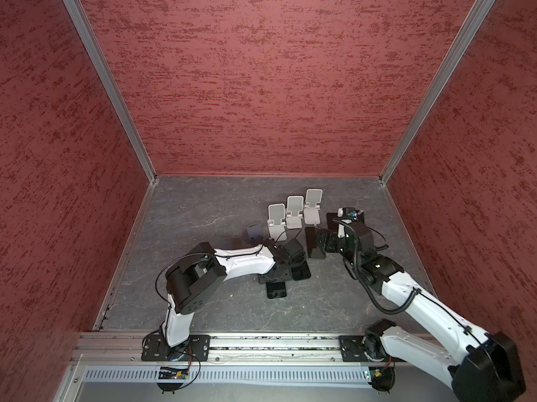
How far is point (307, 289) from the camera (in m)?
0.880
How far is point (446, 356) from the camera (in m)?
0.496
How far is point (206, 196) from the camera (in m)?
1.152
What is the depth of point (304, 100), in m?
0.945
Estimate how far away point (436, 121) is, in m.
0.924
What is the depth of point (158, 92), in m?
0.928
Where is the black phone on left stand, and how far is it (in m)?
(309, 244), 0.980 m
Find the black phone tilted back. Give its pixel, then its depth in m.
(305, 272), 0.904 m
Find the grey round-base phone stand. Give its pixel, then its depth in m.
(254, 231), 0.955 m
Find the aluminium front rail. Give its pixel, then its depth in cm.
(101, 347), 76.6 cm
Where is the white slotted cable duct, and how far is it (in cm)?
(330, 374), 71.8 cm
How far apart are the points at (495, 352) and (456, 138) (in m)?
0.668
